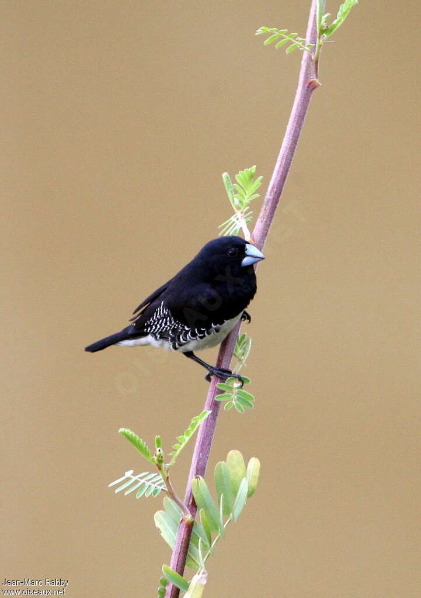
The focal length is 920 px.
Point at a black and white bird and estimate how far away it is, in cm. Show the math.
Pixel: (195, 303)
Edges: (90, 352), (260, 253)
Size in pixels = √((260 - 90)² + (352 - 253)²) = 197 px
Real size ≈ 8.7 cm
Distance from the camera = focal length × real size / size in pixels = 920 × 8.7 / 197 = 40.6 cm
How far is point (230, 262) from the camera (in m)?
0.389
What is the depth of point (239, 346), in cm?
32.5
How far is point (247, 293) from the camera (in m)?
0.387
